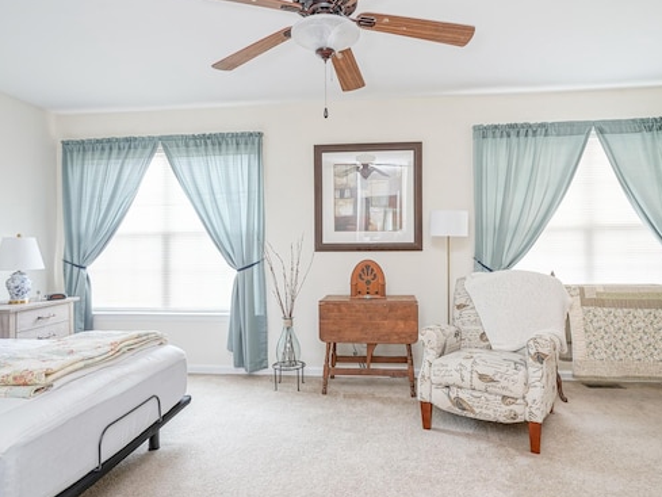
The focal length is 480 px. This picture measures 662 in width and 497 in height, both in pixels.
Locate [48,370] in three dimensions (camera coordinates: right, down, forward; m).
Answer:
(-1.05, 0.45, 1.73)

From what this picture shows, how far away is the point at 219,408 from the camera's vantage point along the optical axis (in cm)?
325

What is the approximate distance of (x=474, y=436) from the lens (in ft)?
9.17

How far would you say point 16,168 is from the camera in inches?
150

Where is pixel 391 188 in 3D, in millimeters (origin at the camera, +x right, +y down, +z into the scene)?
(501, -497, 4040)

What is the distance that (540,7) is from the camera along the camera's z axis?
2.52m

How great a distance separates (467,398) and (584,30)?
2194 millimetres

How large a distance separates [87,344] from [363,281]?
2.21 metres

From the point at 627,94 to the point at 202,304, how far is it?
388 centimetres

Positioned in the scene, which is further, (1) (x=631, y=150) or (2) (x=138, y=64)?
(1) (x=631, y=150)

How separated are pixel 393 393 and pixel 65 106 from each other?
3.65 meters

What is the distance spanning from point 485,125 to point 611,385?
87.7 inches

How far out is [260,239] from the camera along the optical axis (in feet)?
13.5

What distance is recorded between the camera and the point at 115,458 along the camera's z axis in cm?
198

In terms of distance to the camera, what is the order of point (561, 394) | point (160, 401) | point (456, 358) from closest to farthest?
point (160, 401)
point (456, 358)
point (561, 394)

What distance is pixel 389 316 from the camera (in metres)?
3.52

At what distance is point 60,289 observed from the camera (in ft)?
14.2

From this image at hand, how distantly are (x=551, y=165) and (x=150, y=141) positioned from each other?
3.37m

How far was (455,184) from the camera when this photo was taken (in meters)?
4.04

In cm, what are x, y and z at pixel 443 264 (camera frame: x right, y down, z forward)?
(92, 13, 403)

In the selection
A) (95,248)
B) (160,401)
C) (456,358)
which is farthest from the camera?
(95,248)

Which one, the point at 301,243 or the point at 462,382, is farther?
the point at 301,243
